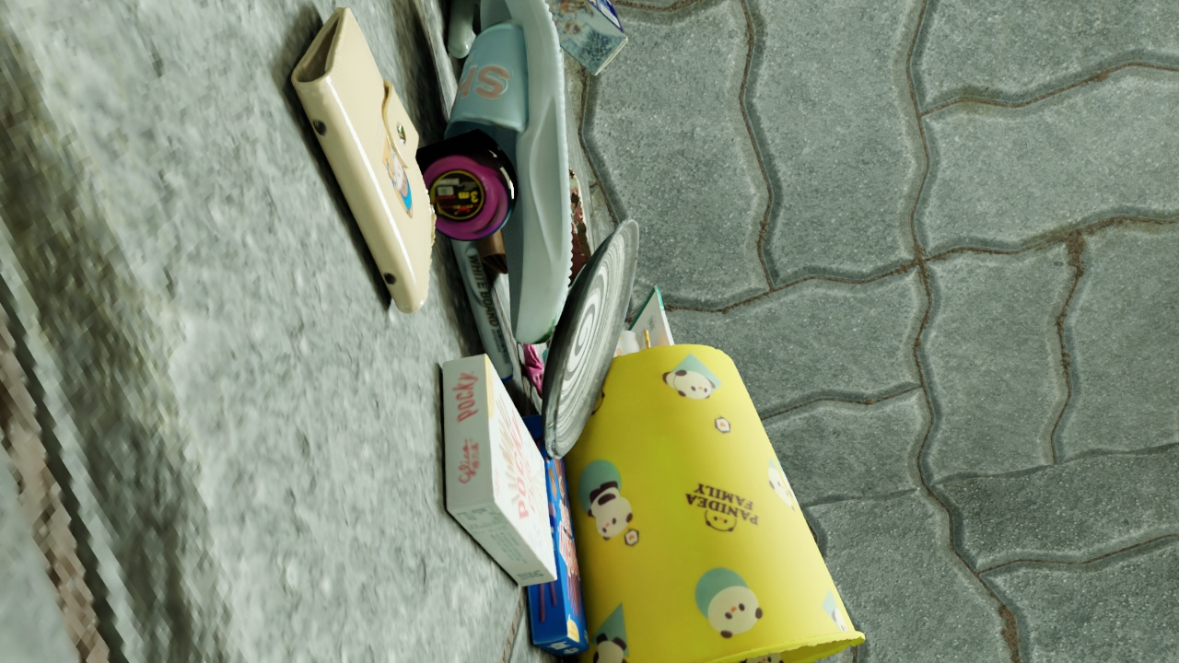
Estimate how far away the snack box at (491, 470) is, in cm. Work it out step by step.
Opposite edges: (484, 354), (510, 576)
Actual size ≈ 13.1 cm
Size in pixels = √((510 - 484)² + (576 - 354)²) = 224 px
Focal length ≈ 850 px
Depth = focal length × actual size / size in pixels = 850 × 13.1 / 224 = 49.7 cm
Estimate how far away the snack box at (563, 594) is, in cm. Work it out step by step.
Opposite edges: (537, 415), (561, 655)
Actual size ≈ 17.4 cm
Size in pixels = √((561 - 537)² + (655 - 415)²) = 241 px
Depth = focal length × actual size / size in pixels = 850 × 17.4 / 241 = 61.4 cm
